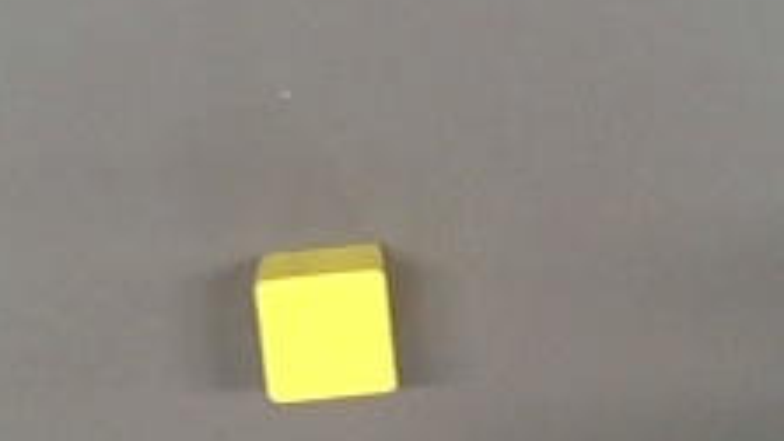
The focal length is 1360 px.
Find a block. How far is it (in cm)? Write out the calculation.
Pixel: (323, 323)
Edge pixels: (255, 331), (395, 317)
Span in pixels = sqrt((395 - 255)**2 + (331 - 317)**2) = 141 px
Real span ~ 5.3 cm
Depth = focal length * real span / span in pixels = 1360 * 5.3 / 141 = 51.1 cm
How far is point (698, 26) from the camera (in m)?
0.538
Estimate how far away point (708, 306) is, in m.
0.560
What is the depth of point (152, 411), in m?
0.574
